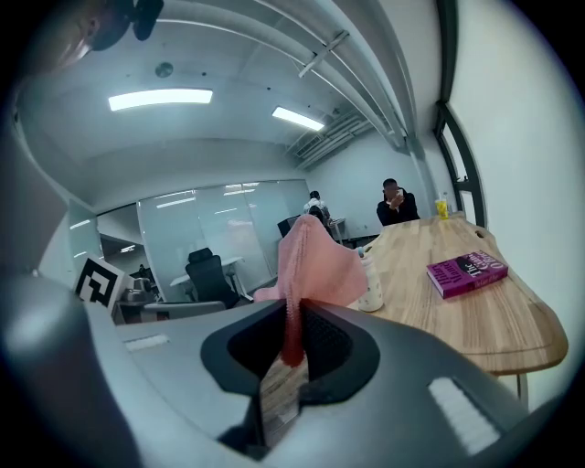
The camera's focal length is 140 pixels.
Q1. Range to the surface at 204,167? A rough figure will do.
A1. About 252 centimeters

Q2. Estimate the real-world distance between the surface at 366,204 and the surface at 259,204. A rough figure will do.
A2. About 279 centimeters

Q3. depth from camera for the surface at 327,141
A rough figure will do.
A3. About 313 centimeters

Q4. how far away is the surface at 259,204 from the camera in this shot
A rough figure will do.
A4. About 330 centimeters

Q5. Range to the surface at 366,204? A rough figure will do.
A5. About 341 centimeters

